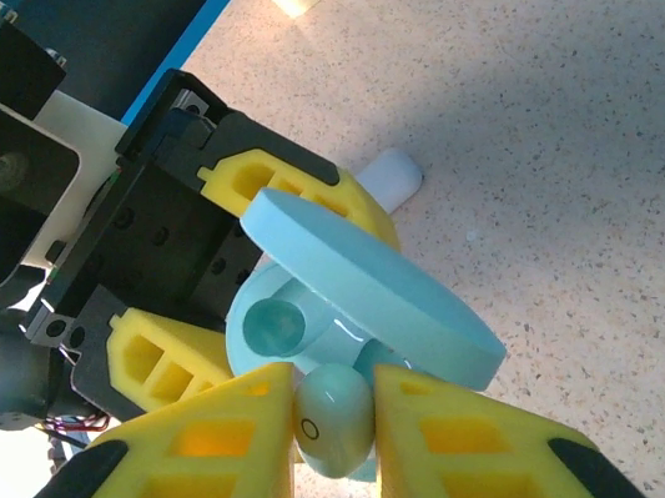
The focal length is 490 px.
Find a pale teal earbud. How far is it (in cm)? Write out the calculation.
Location: (334, 411)
Endpoints: (333, 365), (333, 477)
Apparent span = 477 − 365 = 112 px
Physical span ≈ 2.0 cm
Distance = focal length × physical span / apparent span = 490 × 2.0 / 112 = 8.8 cm
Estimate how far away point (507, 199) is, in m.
0.343
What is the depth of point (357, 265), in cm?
8.2
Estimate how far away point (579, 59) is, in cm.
35.0
